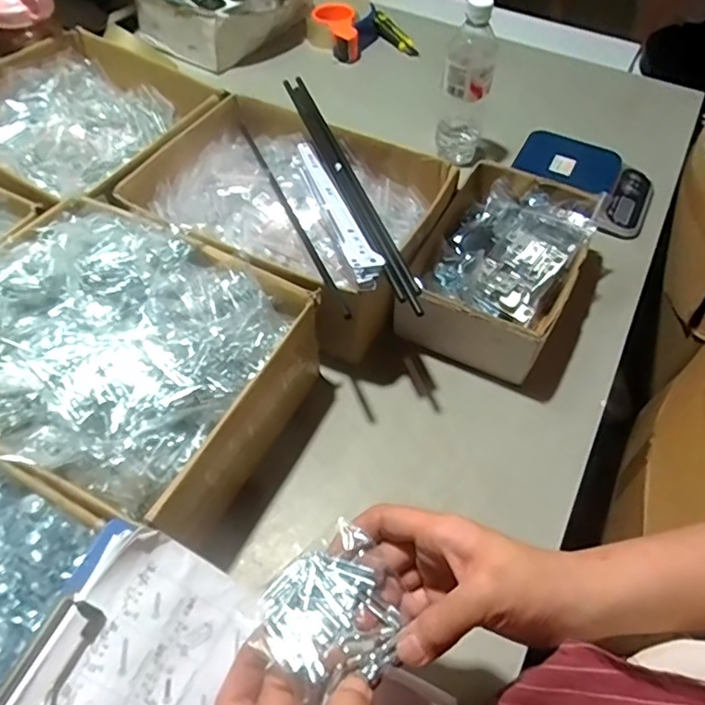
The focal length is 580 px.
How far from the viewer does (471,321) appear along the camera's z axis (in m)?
0.59

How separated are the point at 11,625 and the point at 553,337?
55.8 centimetres

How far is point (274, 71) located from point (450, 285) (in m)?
0.67

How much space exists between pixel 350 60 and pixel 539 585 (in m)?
0.99

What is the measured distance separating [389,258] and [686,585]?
14.20 inches

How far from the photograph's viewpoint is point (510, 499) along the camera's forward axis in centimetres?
58.7

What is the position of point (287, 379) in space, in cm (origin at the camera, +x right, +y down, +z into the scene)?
(-6.1, 2.5, 54.8)

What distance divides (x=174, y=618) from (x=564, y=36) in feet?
5.26

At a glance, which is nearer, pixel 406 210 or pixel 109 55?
pixel 406 210

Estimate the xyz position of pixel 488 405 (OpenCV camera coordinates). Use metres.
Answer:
(0.147, 0.057, 0.620)

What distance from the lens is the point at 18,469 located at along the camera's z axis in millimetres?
452

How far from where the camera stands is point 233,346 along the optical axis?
1.708ft

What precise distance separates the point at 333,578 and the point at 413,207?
0.49 meters

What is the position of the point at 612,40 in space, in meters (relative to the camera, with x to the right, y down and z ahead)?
(0.633, -0.759, 1.363)

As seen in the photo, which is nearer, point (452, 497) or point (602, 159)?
point (452, 497)

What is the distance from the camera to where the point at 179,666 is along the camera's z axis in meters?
0.37

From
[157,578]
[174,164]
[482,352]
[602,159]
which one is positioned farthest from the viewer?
[602,159]

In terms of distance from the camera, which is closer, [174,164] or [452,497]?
[452,497]

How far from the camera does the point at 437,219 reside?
2.129ft

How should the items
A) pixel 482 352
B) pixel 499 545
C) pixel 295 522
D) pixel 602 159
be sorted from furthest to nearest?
pixel 602 159 → pixel 482 352 → pixel 295 522 → pixel 499 545

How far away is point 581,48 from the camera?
4.752 ft

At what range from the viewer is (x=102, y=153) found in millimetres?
799

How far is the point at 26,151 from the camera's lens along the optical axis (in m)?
0.76
